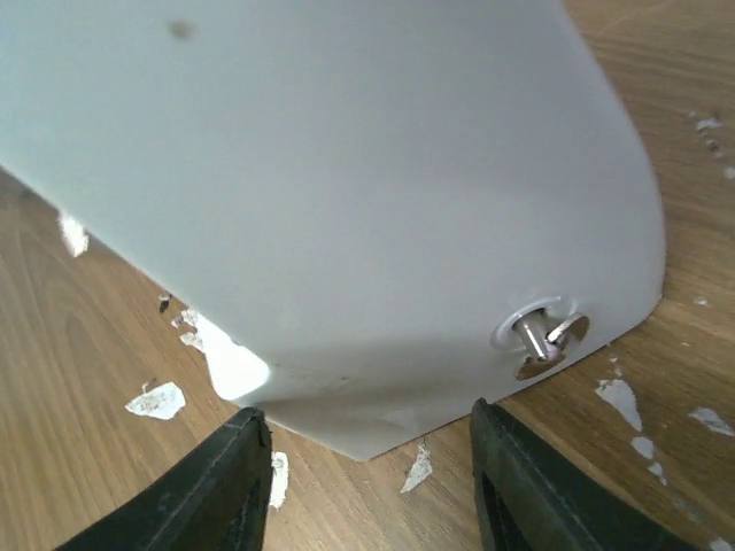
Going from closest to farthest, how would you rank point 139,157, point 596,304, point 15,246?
point 139,157 → point 596,304 → point 15,246

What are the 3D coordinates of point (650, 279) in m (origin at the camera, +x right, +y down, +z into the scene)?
(0.067, 0.001, 0.106)

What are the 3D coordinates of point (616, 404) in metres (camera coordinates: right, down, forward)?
(0.063, 0.033, 0.115)

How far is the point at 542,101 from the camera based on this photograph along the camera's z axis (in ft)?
0.20

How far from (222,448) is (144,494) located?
0.02 m

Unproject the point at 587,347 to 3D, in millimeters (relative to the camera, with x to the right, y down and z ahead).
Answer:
(56, 18, 115)

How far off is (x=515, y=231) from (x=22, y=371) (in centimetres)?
29.0

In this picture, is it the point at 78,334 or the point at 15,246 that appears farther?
the point at 15,246

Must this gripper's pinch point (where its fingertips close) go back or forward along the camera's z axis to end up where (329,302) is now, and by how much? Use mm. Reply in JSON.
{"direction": "back", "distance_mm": 24}

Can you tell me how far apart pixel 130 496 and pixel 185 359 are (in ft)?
0.19

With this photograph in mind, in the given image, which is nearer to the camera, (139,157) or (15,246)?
(139,157)

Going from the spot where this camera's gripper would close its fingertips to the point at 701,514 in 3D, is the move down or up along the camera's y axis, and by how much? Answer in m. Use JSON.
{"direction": "down", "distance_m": 0.020}

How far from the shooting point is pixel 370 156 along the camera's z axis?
0.06 metres

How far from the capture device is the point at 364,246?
0.07m

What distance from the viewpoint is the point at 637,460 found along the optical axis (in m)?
0.11

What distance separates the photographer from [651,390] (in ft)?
0.37

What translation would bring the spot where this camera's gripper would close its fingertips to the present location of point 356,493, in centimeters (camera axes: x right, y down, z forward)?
(-0.4, 3.3, 4.2)

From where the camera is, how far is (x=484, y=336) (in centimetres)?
9.3

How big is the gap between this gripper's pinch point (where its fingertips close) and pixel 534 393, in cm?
5.4

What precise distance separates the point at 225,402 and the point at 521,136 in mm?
153

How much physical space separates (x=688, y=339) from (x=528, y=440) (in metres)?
0.07

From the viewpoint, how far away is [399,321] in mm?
81

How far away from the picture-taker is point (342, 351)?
82 millimetres

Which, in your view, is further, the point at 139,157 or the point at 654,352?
the point at 654,352

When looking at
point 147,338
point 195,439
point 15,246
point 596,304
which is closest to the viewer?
point 596,304

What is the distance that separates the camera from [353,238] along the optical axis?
6.5 centimetres
